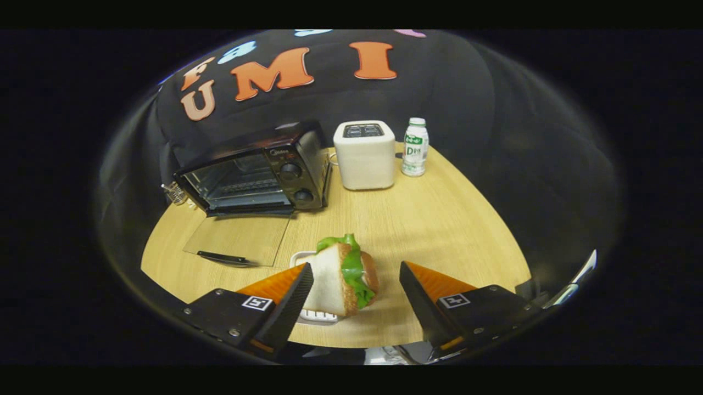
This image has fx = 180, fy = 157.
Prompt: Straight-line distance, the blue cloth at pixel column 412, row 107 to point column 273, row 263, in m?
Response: I can't spot any blue cloth.

Prompt: Please verify whether the lens is less than 0.2 meters from the small white-and-green bottle.
Response: no

Prompt: Measure the small white plate at pixel column 317, row 315 to point column 446, row 231, straight line. Give it in m.
Response: 0.278 meters

Prompt: Given 0.7 meters, is point column 386, row 175 nearer the camera than that?
Response: yes

Prompt: depth from camera for the white pop-up toaster
Give it in m.
Response: 0.331 meters

Prompt: What's the range from the camera to the wooden table at pixel column 439, row 230, in m?
Response: 0.308 meters

